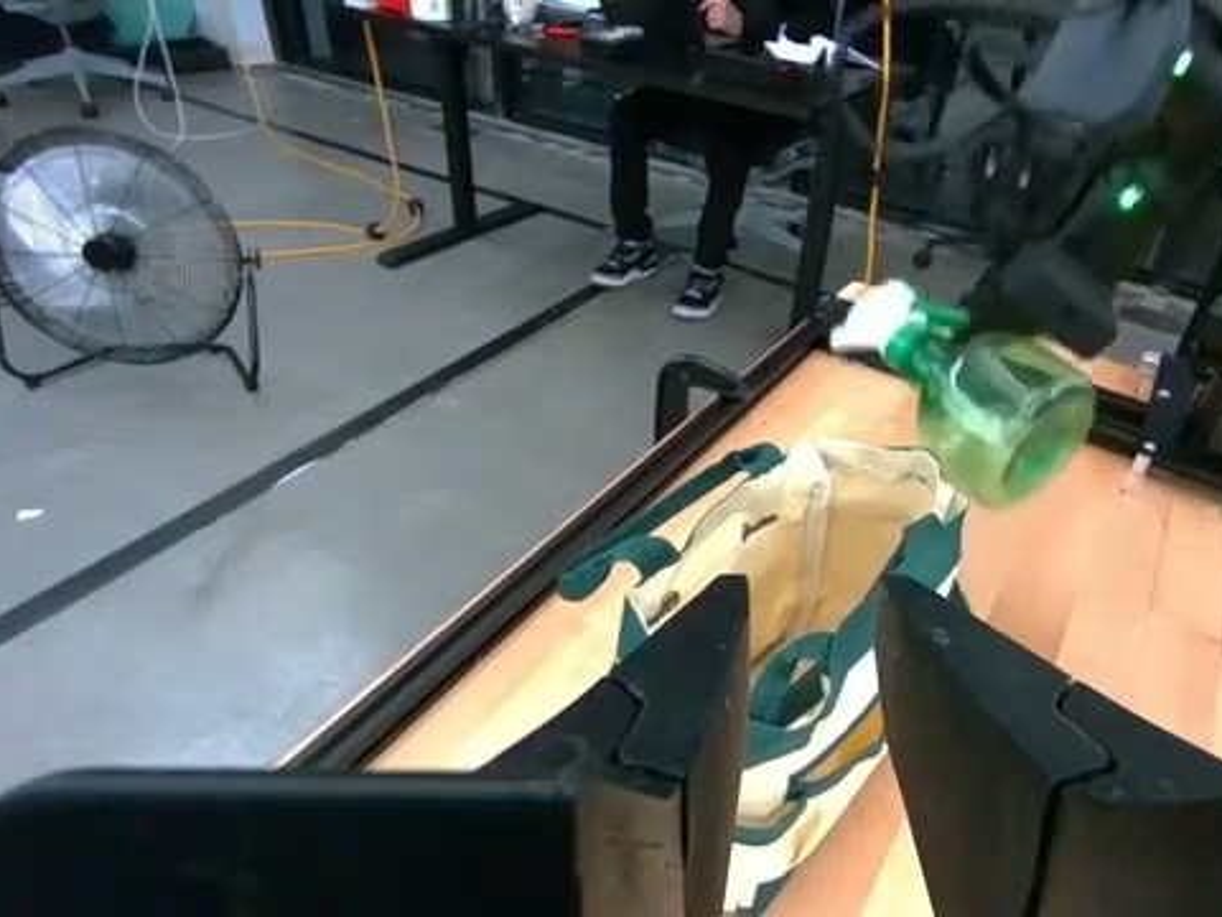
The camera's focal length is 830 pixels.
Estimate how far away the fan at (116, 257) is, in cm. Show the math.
Real size ≈ 53.9 cm
Opposite edges: (116, 361), (118, 137)
Size in pixels = √((118 - 116)² + (361 - 137)²) = 224 px
Distance = focal length × real size / size in pixels = 830 × 53.9 / 224 = 199.7 cm
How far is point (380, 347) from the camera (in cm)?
242.4
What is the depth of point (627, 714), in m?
0.07
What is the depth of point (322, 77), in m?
4.72
